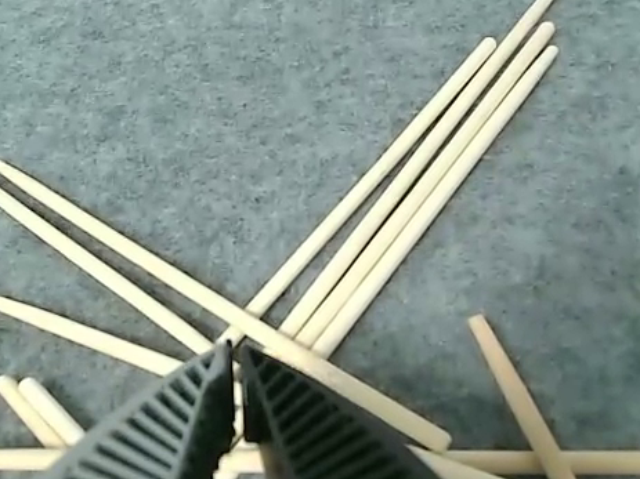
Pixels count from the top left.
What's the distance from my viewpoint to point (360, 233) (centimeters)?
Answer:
around 18.0 centimeters
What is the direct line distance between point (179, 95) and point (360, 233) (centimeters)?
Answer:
around 8.2 centimeters
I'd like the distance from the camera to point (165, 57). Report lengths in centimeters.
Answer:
around 22.0 centimeters
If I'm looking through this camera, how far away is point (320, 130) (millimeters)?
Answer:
around 201 millimeters
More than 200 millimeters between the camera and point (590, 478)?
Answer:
no
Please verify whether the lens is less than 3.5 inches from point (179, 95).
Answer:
no
